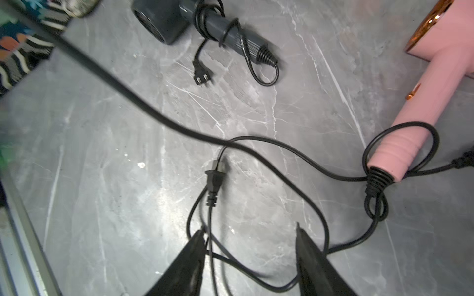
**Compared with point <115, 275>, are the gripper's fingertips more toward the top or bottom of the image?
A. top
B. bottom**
A

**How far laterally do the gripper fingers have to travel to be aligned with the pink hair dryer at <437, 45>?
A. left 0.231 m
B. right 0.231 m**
B

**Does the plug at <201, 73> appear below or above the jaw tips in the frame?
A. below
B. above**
B

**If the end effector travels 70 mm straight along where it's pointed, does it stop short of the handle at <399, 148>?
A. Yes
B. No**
A

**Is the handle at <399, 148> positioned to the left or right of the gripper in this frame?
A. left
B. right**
B

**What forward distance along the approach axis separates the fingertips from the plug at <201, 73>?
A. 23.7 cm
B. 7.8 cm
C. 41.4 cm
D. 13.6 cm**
A

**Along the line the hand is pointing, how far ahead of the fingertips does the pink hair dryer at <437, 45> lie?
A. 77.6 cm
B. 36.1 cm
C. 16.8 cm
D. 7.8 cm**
C

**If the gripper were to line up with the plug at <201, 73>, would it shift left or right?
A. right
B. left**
B

